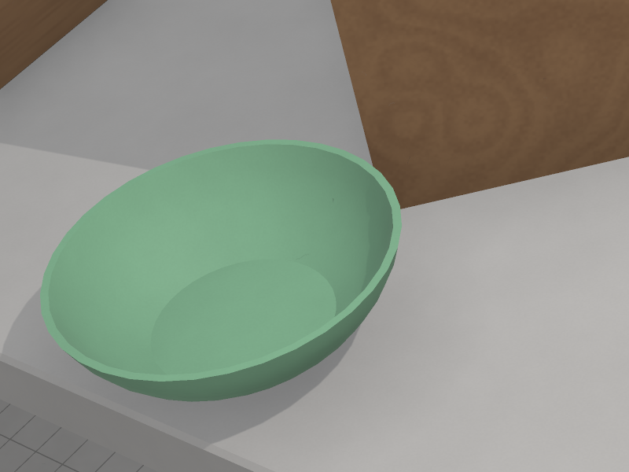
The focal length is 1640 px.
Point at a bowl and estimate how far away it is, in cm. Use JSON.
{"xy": [223, 269], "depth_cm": 61.5}
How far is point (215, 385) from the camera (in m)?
0.523
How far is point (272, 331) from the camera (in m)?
0.580
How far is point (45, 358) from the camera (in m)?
0.604
